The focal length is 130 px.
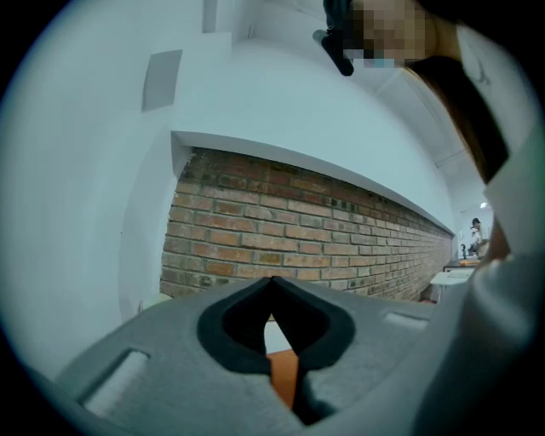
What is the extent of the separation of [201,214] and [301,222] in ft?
1.365

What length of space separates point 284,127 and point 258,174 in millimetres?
225

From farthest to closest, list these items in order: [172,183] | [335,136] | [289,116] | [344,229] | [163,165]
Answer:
[344,229] > [335,136] > [289,116] > [172,183] > [163,165]

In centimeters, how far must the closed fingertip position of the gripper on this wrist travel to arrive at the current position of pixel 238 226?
40.7

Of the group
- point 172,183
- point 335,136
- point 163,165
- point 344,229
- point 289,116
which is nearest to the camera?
point 163,165

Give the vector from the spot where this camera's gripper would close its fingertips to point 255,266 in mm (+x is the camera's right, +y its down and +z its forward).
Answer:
(-76, 140, 368)

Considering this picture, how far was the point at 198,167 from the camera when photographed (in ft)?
1.616

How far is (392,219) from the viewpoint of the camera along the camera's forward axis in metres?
0.755

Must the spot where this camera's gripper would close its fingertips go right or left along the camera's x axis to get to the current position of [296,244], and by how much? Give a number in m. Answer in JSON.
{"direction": "right", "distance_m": 0.095}

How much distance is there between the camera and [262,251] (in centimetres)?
49.6

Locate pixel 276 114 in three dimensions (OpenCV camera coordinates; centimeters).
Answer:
(1.6, -42.5, 45.4)

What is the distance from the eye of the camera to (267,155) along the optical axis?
0.488m

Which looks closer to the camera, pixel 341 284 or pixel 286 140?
pixel 286 140

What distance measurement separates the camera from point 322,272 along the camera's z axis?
54.1 cm

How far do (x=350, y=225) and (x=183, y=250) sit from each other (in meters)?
0.789

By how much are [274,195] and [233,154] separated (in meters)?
0.266

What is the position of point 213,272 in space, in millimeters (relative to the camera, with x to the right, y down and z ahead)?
(-222, 210, 436)

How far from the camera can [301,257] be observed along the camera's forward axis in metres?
0.531

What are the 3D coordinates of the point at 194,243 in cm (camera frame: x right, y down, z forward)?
(-29.4, 10.5, 43.8)

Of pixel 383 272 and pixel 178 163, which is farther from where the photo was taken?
pixel 383 272

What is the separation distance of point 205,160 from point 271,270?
1.790ft

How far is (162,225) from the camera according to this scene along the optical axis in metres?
0.395

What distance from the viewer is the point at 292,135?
452mm

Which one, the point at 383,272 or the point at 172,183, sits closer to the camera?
the point at 172,183

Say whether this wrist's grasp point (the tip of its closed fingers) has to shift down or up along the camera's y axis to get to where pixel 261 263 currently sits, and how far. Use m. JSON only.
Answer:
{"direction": "down", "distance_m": 0.132}

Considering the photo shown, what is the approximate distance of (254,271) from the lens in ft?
1.550

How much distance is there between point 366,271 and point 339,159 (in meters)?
0.626
